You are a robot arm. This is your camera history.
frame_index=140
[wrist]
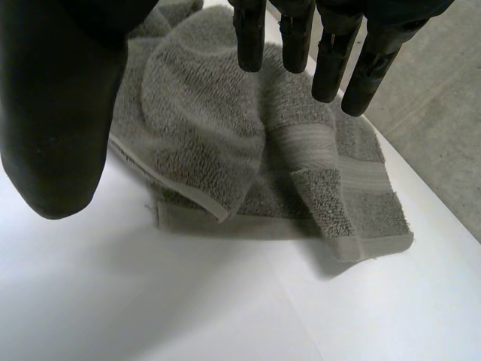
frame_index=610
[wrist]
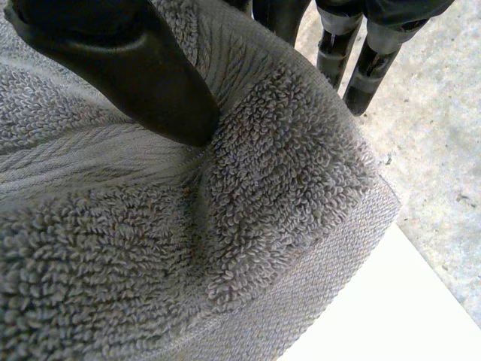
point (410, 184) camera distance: 19.7 inches
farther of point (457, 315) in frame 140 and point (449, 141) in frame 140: Point (449, 141) in frame 140
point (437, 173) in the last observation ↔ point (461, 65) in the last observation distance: 6.6 inches
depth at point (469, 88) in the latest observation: 17.5 inches
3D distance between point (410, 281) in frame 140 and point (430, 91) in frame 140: 16.5 inches
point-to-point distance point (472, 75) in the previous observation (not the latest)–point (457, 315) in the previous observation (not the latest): 17.2 inches
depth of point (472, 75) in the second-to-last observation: 21.7 inches
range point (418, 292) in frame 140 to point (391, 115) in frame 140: 16.4 inches
